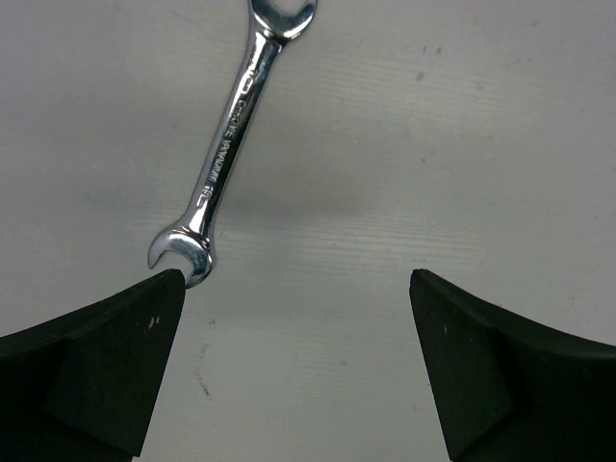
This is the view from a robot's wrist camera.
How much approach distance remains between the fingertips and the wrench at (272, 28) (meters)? 0.119 meters
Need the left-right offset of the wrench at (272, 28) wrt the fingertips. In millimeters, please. 13 millimeters to the left
